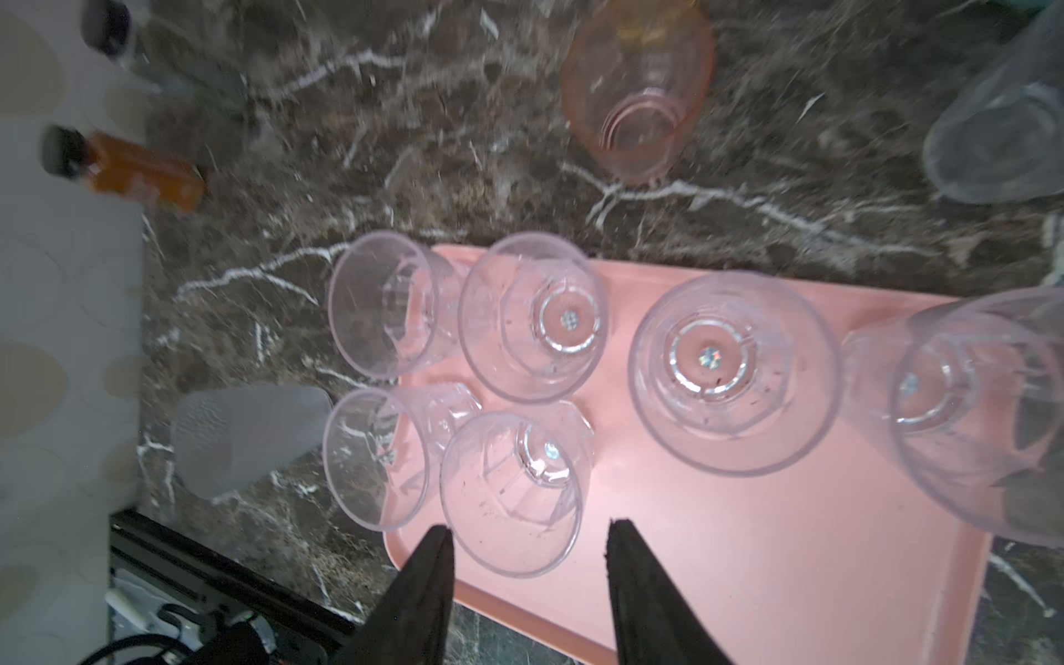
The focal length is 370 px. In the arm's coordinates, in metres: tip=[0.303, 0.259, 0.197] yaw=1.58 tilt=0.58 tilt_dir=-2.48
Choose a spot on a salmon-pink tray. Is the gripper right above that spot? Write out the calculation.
Salmon-pink tray: at (822, 566)
Going straight down, the gripper lands at: (623, 401)
Offset right in the picture ≈ 0.118 m
Offset up in the picture ≈ -0.087 m
Picture right, in the arm's axes = (cos(yaw), sin(yaw)) = (cos(1.58), sin(1.58)) = (-0.009, 1.000)
Picture up, in the arm's axes = (-sin(yaw), cos(yaw)) = (-1.000, -0.009)
Move = offset right × picture right + offset up × picture up = 0.118 × (-0.009, 1.000) + (-0.087) × (-1.000, -0.009) = (0.086, 0.119) m
Target = tip + move = (0.303, 0.259) + (0.086, 0.119) = (0.389, 0.378) m
Length of the move = √(0.086² + 0.119²) = 0.147 m
Lined up (within 0.02 m)? 0.147 ≥ 0.02, so no
